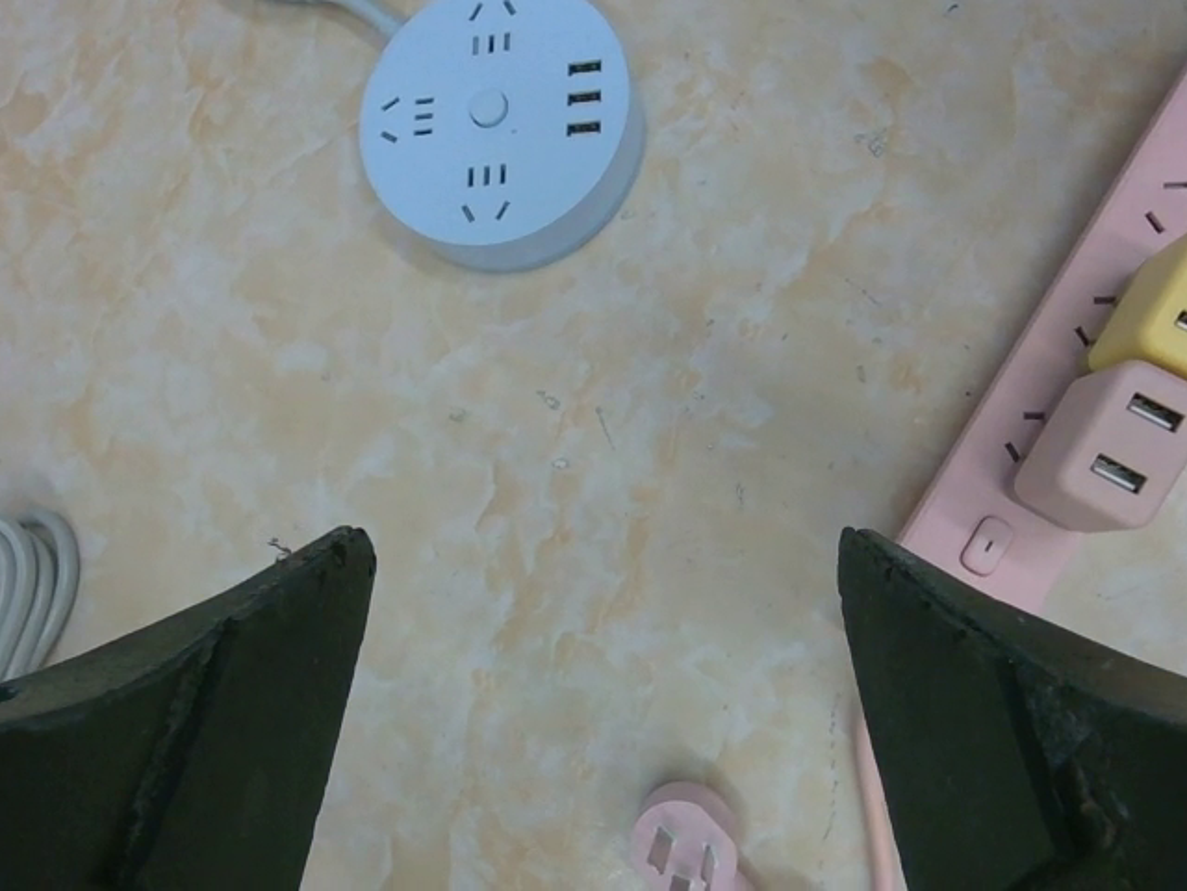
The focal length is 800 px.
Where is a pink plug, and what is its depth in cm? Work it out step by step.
Position in the image: (685, 849)
Opposite edges: (633, 836), (733, 836)
Span in the image = 733 − 633 = 100 px
Physical span ≈ 3.4 cm
Distance = focal length × physical span / span in the image = 800 × 3.4 / 100 = 27.2 cm
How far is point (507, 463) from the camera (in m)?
0.313
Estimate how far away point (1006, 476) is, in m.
0.247
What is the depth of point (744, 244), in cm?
30.2
